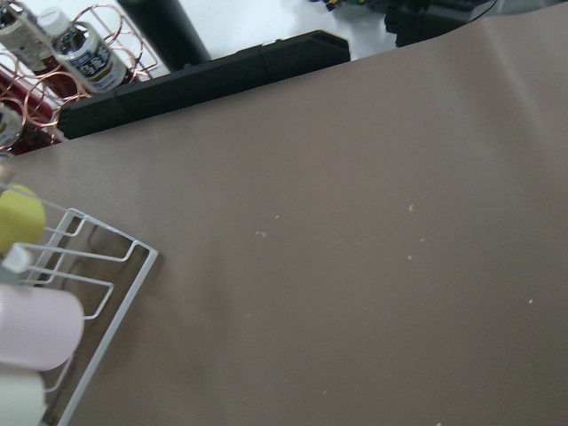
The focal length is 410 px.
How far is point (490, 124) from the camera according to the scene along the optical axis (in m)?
0.453

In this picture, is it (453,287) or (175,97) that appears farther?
(175,97)

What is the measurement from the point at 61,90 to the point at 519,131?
2.034 feet

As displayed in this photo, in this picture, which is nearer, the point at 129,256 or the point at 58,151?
the point at 129,256

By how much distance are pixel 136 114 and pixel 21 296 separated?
0.900 feet

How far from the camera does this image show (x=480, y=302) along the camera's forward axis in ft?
1.327

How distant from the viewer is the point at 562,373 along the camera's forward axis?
37.5 cm

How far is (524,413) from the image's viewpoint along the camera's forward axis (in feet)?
1.220

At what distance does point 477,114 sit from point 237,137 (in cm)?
27.6

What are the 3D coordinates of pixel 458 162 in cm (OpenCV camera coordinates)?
(18.9, -5.7, 44.8)

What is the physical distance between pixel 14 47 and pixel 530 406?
0.733 metres

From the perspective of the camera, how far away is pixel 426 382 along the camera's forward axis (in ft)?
1.289

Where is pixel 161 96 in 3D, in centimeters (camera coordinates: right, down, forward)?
(-15.3, -14.8, 51.2)

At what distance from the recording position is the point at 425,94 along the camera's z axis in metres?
0.477

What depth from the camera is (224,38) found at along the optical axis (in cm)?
67.9

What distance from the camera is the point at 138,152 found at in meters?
0.526

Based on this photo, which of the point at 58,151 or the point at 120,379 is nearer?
the point at 120,379

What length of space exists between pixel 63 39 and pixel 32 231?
0.231 m

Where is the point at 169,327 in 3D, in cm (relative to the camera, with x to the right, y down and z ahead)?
(-12.5, 12.4, 45.3)

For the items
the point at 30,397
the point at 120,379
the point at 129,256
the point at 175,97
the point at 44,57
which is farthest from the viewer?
the point at 44,57

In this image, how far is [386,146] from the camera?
0.467 metres

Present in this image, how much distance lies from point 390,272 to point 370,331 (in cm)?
6.3

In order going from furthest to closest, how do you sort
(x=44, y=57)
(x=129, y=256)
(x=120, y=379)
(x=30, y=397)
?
(x=44, y=57) → (x=129, y=256) → (x=120, y=379) → (x=30, y=397)
